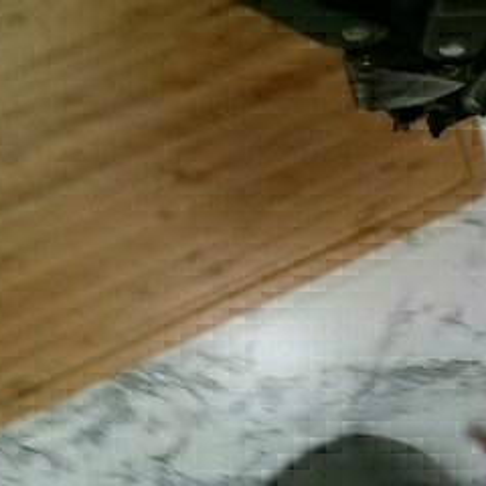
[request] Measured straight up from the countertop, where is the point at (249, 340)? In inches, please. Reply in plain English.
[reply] Its height is 0.0in.
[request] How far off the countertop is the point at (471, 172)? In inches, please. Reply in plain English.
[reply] Its height is 0.6in.
